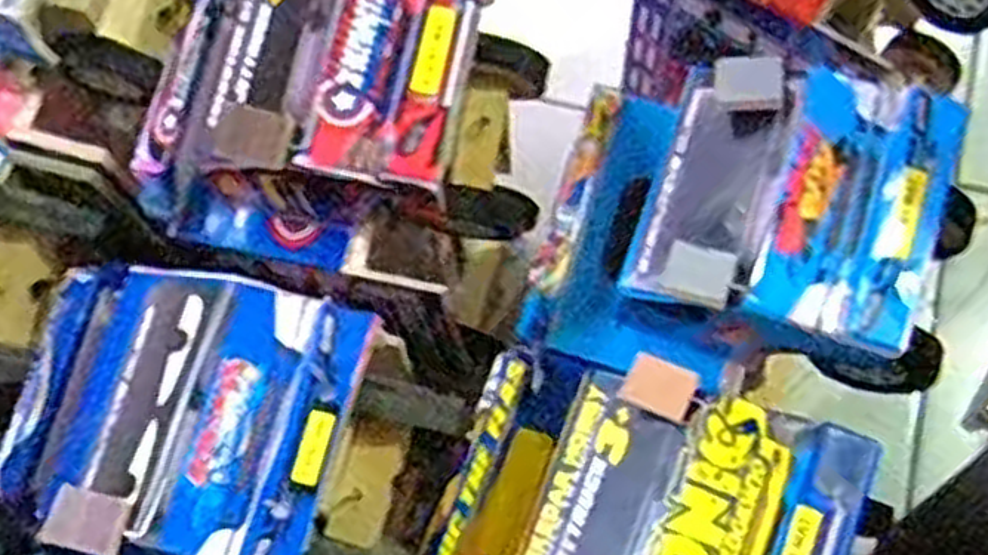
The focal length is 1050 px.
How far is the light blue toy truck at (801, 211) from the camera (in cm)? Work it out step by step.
Edges: (544, 237), (967, 237)
Actual span ≈ 17.2 cm
Span in the image = 967 - 544 = 423 px
Distance = focal length × actual span / span in the image = 1050 × 17.2 / 423 = 42.7 cm
